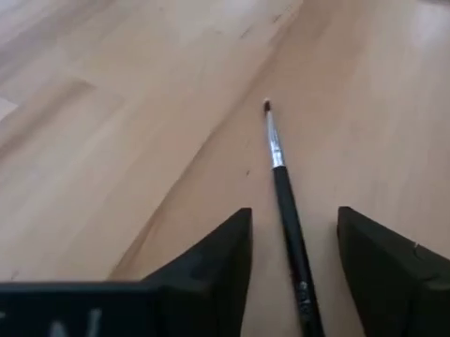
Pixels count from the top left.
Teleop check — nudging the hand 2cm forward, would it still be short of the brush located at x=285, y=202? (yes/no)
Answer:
No
